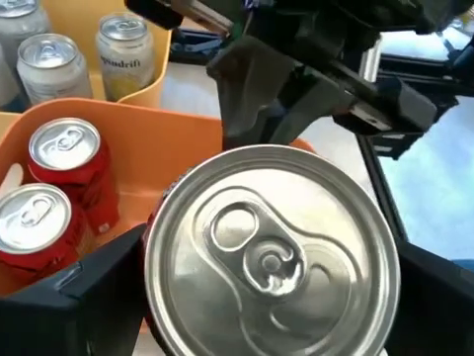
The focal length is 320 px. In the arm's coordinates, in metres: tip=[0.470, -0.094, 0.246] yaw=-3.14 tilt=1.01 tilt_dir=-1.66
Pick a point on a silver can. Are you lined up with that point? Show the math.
Silver can: at (273, 262)
Going straight down, the gripper lands at: (242, 236)
Gap right in the image ≈ 0.000 m
Gap up in the image ≈ -0.022 m
Image right, in the arm's axes = (cos(yaw), sin(yaw)) = (cos(-3.14), sin(-3.14)) = (-1.000, -0.002)
Image up, in the arm's axes = (-sin(yaw), cos(yaw)) = (0.002, -1.000)
Move = gap right · image right + gap up · image up = 0.000 · (-1.000, -0.002) + (-0.022) · (0.002, -1.000) = (0.000, 0.022) m
Target = tip + move = (0.470, -0.094) + (0.000, 0.022) = (0.470, -0.072) m
Length of the move = √(0.000² + 0.022²) = 0.022 m
Lined up (within 0.02 m)? 0.022 ≥ 0.02, so no
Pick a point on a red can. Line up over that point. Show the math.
Red can: at (39, 233)
Going straight down, the gripper lands at: (242, 236)
Gap right in the image ≈ -0.119 m
Gap up in the image ≈ 0.056 m
Image right, in the arm's axes = (cos(yaw), sin(yaw)) = (cos(-3.14), sin(-3.14)) = (-1.000, -0.002)
Image up, in the arm's axes = (-sin(yaw), cos(yaw)) = (0.002, -1.000)
Move = gap right · image right + gap up · image up = -0.119 · (-1.000, -0.002) + 0.056 · (0.002, -1.000) = (0.119, -0.056) m
Target = tip + move = (0.470, -0.094) + (0.119, -0.056) = (0.589, -0.150) m
Length of the move = √(0.119² + (-0.056)²) = 0.132 m
Lined up already (within 0.02 m)? 0.132 ≥ 0.02, so no
